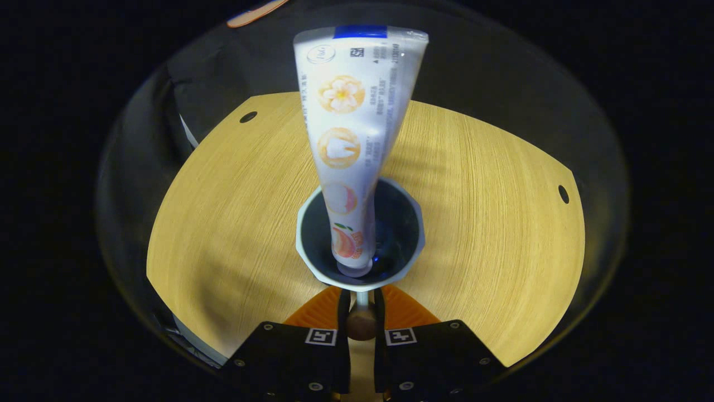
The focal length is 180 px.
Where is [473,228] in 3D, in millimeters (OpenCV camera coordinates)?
(141, 32, 185)

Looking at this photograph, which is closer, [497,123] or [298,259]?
[298,259]

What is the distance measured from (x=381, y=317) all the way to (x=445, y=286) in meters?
0.12

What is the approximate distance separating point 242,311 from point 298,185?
21.2 centimetres

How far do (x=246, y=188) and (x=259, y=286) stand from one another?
0.16 m

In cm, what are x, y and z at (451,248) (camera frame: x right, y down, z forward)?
(10.5, 5.5, 17.7)

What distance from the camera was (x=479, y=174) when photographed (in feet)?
0.71

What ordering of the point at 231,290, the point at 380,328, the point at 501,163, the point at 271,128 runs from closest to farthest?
the point at 380,328 → the point at 231,290 → the point at 501,163 → the point at 271,128

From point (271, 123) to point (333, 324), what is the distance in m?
0.39

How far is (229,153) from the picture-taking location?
280 millimetres

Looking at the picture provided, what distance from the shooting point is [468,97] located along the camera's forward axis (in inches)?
9.99

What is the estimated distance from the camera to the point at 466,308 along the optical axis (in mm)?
145

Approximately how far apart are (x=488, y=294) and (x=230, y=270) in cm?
33.2

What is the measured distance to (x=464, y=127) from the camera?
26.9cm

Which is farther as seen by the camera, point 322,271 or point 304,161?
point 304,161

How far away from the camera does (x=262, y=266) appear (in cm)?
18.2

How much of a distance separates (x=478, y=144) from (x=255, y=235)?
15.15 inches

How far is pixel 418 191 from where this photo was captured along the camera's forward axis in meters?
0.21

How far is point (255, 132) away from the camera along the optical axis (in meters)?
0.30

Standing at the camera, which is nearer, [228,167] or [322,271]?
[322,271]

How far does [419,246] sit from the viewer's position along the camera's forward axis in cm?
9.6

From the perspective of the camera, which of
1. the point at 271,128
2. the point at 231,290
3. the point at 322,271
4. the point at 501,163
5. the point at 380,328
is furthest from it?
the point at 271,128

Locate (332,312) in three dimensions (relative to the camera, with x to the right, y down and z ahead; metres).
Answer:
(-0.015, 0.072, 0.088)
